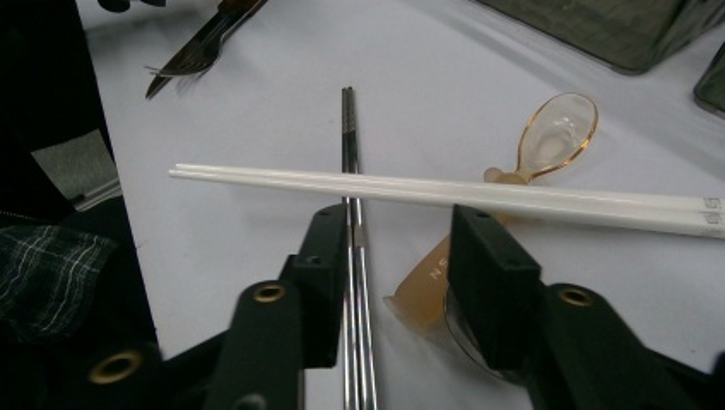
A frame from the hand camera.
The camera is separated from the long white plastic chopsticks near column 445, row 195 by 4.7 inches.
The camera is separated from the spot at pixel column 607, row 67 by 7.7 inches.
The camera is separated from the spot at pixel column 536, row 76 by 8.0 inches.
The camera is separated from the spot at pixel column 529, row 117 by 7.4 inches.
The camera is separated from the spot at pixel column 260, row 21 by 12.0 inches.
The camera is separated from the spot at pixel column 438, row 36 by 9.5 inches.
